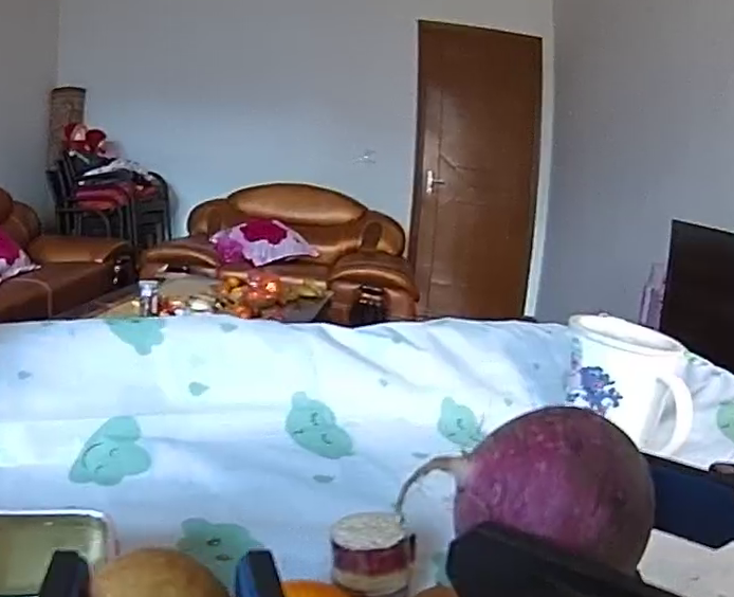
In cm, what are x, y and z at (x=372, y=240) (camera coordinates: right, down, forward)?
(4.3, -34.7, 393.7)

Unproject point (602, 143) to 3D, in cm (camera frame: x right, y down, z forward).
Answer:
(138.8, -89.9, 347.9)

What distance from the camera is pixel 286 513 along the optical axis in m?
0.331

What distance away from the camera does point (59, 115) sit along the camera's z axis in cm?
422.4

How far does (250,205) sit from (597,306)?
2160mm

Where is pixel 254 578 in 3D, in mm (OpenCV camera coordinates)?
(-18, 47, 101)

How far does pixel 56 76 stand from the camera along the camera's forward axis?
13.938 ft

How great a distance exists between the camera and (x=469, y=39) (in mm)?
4255

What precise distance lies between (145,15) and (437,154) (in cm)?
226.1

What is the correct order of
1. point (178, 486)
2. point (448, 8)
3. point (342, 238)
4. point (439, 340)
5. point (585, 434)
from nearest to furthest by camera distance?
1. point (585, 434)
2. point (178, 486)
3. point (439, 340)
4. point (342, 238)
5. point (448, 8)

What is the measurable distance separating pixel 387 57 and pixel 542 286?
184.4 centimetres

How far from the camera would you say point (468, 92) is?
4313mm

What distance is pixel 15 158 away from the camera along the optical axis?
3.731 m

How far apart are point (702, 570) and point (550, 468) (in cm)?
28.6

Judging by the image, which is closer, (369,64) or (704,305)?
(704,305)

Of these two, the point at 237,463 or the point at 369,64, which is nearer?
the point at 237,463

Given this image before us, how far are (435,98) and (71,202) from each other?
8.296 feet

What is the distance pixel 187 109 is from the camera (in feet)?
14.102

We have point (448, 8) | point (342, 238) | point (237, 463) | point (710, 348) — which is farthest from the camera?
point (448, 8)

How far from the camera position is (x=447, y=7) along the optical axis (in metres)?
4.214

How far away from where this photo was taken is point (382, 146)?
434.6cm

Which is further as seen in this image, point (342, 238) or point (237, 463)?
point (342, 238)

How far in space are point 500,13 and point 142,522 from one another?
15.094 ft
